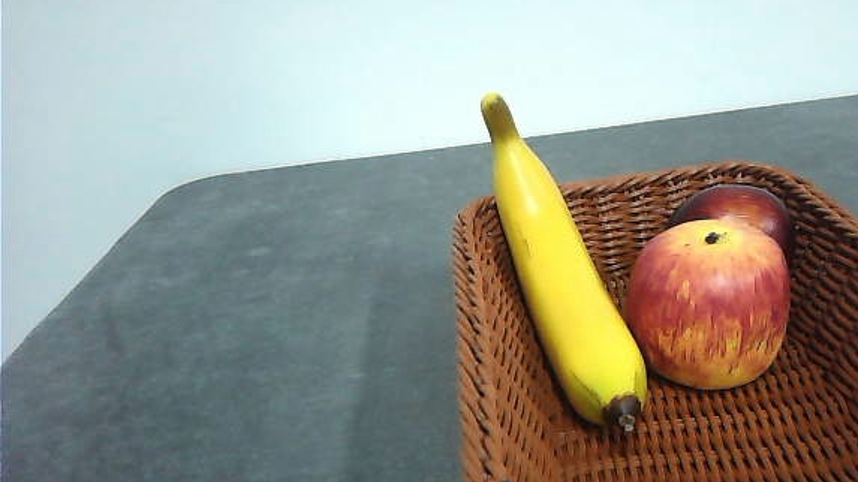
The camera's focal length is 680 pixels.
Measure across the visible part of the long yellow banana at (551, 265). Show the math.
Actual span ≈ 3.7 cm
Endpoints: (519, 282), (586, 248)
Span in the image = √((586 - 519)² + (282 - 248)²) = 75 px
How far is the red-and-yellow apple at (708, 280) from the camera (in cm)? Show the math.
Actual span ≈ 7.5 cm
Endpoints: (708, 220), (708, 388)
Span in the image = 388 - 220 = 168 px
Distance = focal length × actual span / span in the image = 680 × 7.5 / 168 = 30.4 cm
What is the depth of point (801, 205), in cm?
35.0
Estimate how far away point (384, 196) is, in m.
0.61
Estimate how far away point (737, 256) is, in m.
0.28
